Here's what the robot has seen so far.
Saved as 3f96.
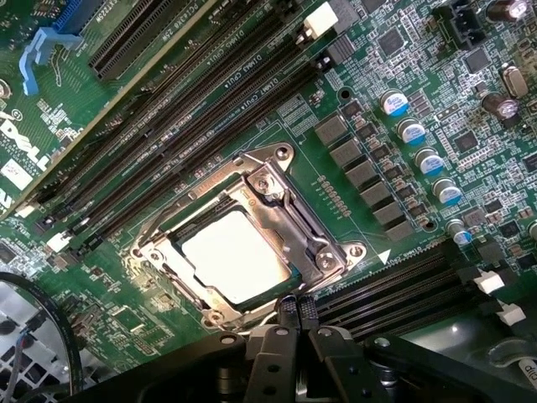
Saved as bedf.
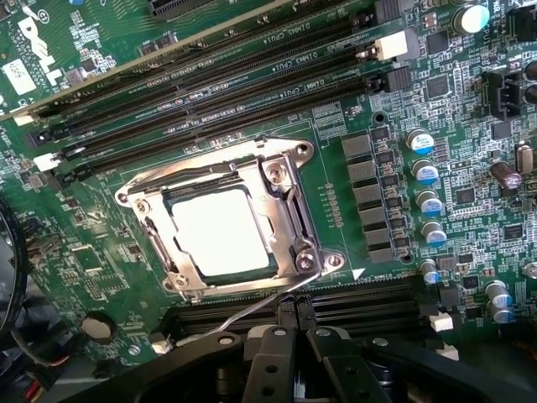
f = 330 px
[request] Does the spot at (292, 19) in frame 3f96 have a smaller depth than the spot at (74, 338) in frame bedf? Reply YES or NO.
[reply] YES
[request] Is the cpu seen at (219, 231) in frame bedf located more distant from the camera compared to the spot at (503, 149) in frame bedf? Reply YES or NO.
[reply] YES
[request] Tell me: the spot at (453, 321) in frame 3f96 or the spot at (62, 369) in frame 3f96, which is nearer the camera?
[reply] spot at (453, 321) in frame 3f96
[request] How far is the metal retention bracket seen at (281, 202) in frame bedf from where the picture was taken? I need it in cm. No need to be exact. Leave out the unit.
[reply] 14
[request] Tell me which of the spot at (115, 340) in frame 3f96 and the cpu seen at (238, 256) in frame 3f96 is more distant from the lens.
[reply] spot at (115, 340) in frame 3f96
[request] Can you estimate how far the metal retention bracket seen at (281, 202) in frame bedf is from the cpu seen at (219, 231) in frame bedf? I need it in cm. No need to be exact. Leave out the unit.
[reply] 3
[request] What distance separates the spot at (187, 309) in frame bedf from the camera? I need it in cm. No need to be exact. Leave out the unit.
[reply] 19
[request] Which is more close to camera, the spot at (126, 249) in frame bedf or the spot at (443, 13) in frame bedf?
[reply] spot at (443, 13) in frame bedf
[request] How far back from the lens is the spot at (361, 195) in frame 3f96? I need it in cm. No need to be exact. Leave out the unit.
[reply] 13
